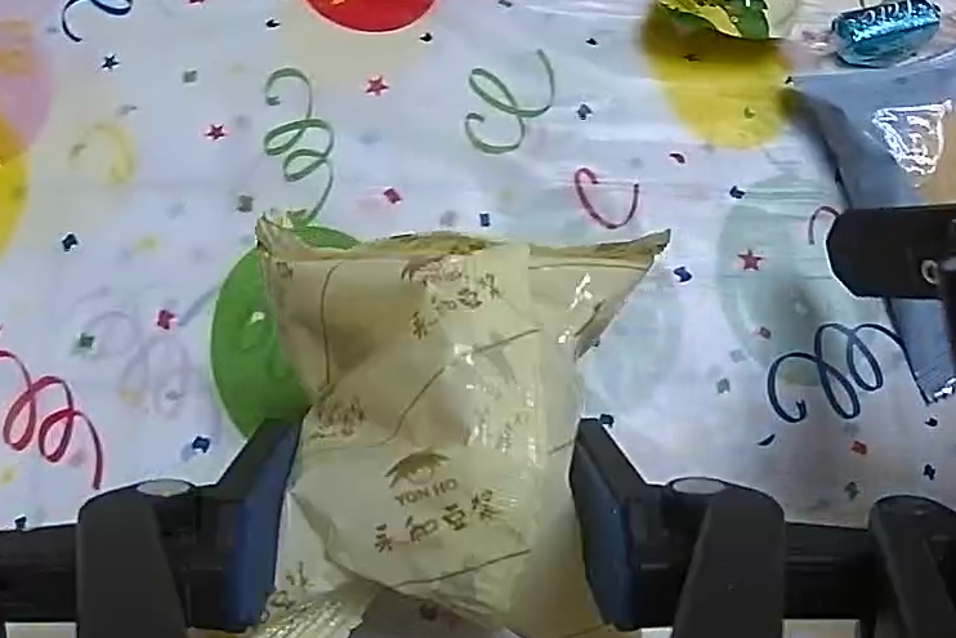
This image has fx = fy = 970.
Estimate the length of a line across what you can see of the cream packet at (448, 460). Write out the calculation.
Real size ≈ 5.6 cm
Endpoints: (441, 610), (460, 235)
Size in pixels = √((460 − 441)² + (610 − 235)²) = 375 px
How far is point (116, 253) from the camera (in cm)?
20.6
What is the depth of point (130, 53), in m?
0.229
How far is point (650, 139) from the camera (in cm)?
22.8
